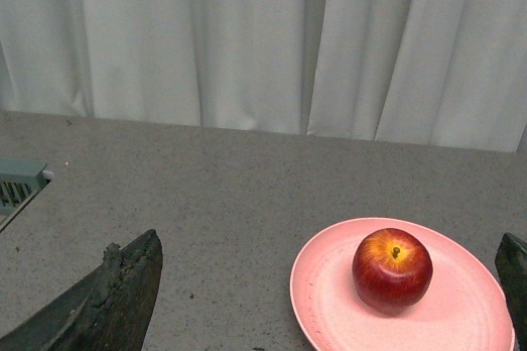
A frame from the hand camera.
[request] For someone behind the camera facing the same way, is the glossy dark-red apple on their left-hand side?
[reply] no
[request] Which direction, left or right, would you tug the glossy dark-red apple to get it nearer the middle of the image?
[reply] left
